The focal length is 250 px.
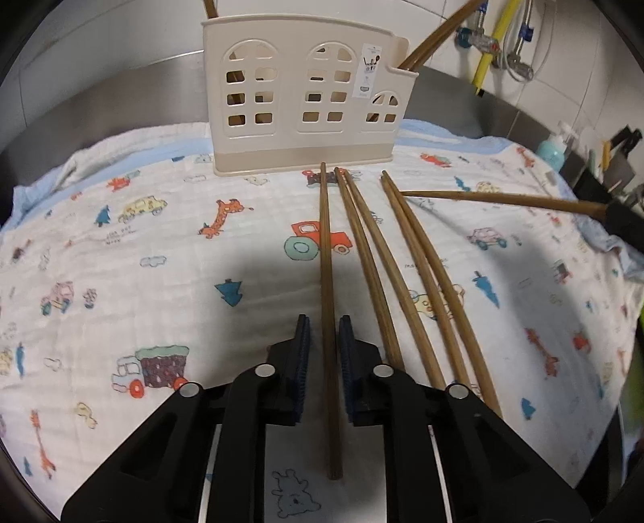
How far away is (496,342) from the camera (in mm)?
131

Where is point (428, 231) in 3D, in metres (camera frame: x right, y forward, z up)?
(0.085, 0.189, 0.023)

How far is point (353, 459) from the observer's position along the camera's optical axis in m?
0.088

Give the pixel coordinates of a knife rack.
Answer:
(620, 161)

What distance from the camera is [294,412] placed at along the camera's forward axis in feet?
0.214

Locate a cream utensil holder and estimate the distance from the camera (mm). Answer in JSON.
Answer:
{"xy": [302, 101], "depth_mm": 171}

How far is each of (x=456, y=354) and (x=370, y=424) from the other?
0.084 m

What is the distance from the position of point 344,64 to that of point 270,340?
0.665 ft

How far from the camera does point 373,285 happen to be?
0.147 metres

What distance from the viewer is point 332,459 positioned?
0.087m

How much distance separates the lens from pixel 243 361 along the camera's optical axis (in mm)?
112

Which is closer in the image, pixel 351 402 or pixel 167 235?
pixel 351 402

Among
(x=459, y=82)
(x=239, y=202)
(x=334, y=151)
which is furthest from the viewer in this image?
(x=459, y=82)

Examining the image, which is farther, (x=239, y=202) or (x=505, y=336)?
(x=239, y=202)

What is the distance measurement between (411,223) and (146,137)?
304mm

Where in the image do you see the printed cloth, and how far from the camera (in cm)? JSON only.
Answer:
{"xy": [161, 241], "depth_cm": 15.0}

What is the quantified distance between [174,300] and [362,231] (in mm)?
132

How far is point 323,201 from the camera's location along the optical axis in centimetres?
19.1

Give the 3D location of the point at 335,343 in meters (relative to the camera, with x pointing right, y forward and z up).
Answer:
(0.006, 0.124, -0.043)

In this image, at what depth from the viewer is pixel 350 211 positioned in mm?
186
